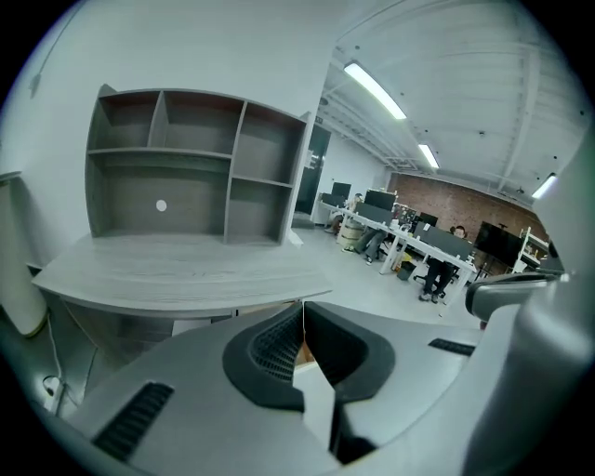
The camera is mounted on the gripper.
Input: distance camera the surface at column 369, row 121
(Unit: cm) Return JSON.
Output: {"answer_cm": 226.6}
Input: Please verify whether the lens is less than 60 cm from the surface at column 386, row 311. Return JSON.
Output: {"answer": false}
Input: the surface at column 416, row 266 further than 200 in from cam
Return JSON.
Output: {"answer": false}
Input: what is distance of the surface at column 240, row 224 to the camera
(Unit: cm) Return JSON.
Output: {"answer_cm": 65.5}
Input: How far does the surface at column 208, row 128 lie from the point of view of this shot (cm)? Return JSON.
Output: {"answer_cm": 42.7}
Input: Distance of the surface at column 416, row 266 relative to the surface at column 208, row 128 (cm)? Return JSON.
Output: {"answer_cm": 413.1}
